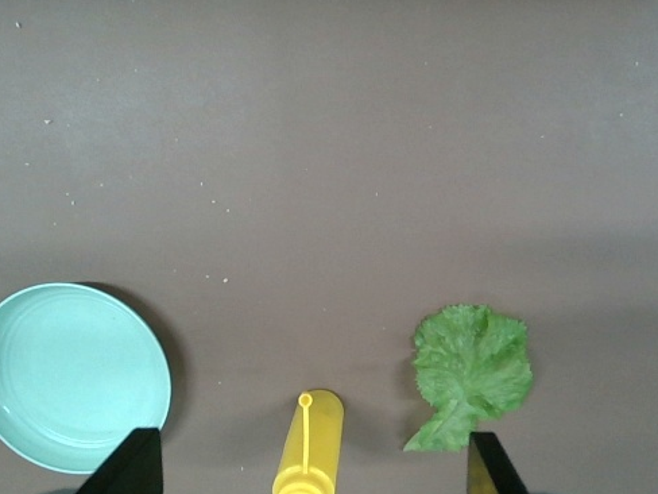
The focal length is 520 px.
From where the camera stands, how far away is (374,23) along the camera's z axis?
1.530 ft

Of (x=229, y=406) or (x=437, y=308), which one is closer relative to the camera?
(x=437, y=308)

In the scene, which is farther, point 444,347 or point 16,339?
point 16,339

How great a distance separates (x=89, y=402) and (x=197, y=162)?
27.2 centimetres

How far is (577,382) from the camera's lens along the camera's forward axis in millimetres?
503

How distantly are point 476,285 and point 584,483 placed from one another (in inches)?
9.49

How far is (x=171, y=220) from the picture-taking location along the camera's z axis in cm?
51.0

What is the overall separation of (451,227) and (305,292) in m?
0.15

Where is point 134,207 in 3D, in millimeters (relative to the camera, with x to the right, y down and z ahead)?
(-187, -38, 511)

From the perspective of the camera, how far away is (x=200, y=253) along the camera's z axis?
513 millimetres

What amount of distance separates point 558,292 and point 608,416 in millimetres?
141

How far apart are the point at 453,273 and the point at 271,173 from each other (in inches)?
7.76

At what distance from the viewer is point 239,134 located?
1.613 ft

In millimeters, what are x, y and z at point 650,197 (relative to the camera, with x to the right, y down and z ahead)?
(300, -46, 470)

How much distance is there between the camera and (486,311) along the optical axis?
0.49 m

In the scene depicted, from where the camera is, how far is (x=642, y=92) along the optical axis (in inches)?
17.97

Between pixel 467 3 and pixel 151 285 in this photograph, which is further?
pixel 151 285

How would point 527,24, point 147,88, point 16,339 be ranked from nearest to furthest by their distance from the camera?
1. point 527,24
2. point 147,88
3. point 16,339

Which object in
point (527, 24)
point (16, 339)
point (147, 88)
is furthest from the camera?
point (16, 339)

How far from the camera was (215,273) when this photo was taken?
51.5 centimetres

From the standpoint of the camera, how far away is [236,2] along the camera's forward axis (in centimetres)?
47.3

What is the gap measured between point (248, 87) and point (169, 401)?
310mm

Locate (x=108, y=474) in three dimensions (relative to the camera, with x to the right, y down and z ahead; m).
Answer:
(-0.052, 0.053, 0.124)
